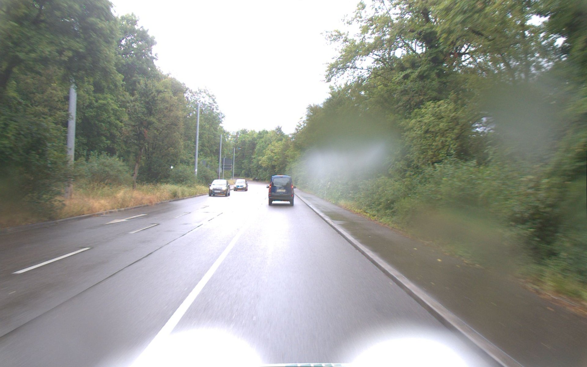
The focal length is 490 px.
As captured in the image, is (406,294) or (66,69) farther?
(66,69)

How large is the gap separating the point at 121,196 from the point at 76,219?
594 centimetres

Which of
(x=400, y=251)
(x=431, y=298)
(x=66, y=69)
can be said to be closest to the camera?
(x=431, y=298)

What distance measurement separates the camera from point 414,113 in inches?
696

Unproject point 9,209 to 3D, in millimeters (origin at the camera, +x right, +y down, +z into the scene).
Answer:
(-8375, 813, 14316)

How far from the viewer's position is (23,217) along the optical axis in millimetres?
14962

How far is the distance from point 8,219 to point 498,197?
12.9 meters

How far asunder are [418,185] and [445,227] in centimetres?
484

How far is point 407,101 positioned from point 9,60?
47.6 feet

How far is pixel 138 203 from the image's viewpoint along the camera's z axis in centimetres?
2558

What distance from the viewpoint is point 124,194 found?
2749 centimetres

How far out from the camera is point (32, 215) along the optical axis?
1523 cm

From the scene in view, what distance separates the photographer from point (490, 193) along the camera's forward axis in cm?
1079

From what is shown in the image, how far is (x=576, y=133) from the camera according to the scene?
6820mm

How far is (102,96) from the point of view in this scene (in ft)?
126

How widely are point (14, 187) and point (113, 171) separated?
10.2 m

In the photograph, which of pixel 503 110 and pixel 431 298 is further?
pixel 503 110

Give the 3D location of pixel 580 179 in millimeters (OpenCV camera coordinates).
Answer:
(3919, -11, 6865)

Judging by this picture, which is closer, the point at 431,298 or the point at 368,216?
the point at 431,298

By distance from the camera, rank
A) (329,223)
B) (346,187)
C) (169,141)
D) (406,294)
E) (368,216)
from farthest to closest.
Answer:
1. (169,141)
2. (346,187)
3. (368,216)
4. (329,223)
5. (406,294)

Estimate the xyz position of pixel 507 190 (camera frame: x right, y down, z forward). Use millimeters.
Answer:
(4062, 192, 9574)

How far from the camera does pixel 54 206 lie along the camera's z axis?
1629 centimetres

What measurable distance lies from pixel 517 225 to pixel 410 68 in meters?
14.0
